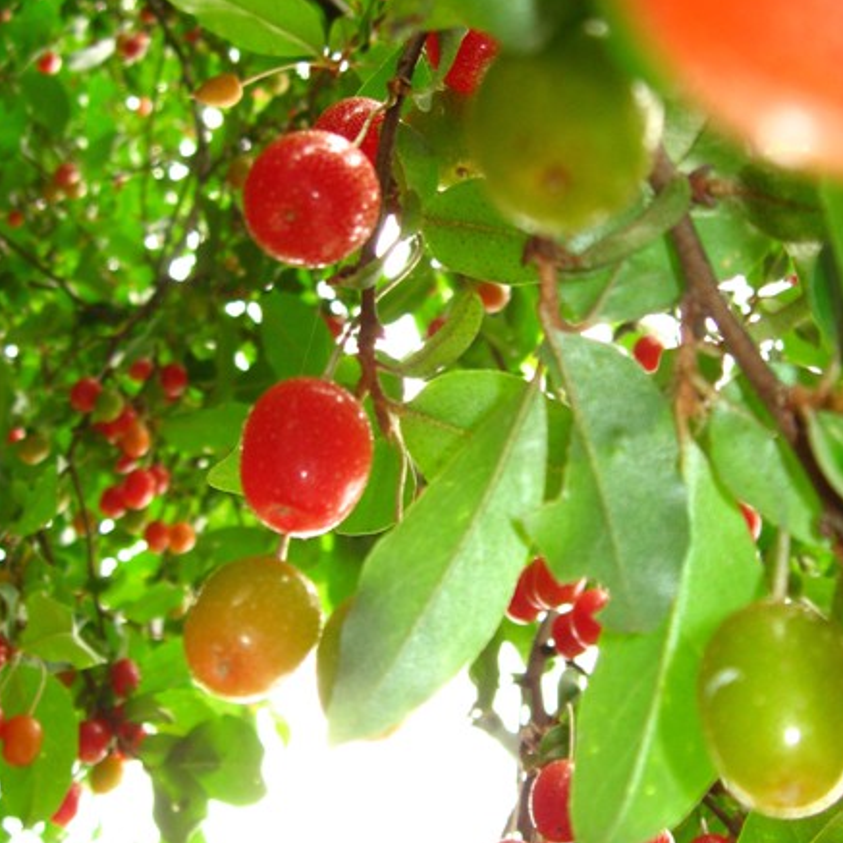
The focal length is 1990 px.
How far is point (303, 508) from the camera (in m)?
0.202
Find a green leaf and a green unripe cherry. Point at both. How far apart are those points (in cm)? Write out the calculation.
Green leaf: at (658, 693), depth ≈ 18.6 cm
Green unripe cherry: at (782, 708), depth ≈ 16.4 cm
Offset in the image plane ≈ 0.8 cm
Depth offset = 18.6 - 16.4 = 2.2 cm
Total distance = √(offset in the image plane² + depth offset²) = √(0.8² + 2.2²) = 2.3 cm
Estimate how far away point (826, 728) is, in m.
0.167
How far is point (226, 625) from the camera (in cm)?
20.1
